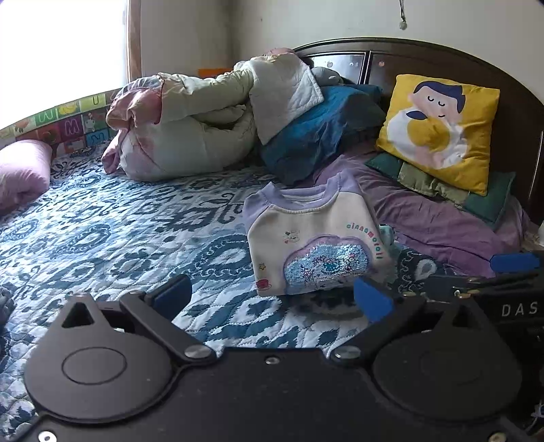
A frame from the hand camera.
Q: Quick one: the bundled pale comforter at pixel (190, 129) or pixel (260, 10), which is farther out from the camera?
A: pixel (260, 10)
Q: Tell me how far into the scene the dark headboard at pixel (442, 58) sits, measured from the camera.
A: 24.3 inches
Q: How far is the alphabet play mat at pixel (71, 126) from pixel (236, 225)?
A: 57.4 inches
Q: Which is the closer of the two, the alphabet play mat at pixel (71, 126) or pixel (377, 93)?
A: pixel (377, 93)
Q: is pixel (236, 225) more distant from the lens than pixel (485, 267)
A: yes
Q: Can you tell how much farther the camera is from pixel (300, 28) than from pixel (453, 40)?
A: 21.4 inches
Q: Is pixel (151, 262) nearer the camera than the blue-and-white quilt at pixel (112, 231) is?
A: yes
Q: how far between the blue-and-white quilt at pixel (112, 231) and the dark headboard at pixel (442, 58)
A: 47.5 inches
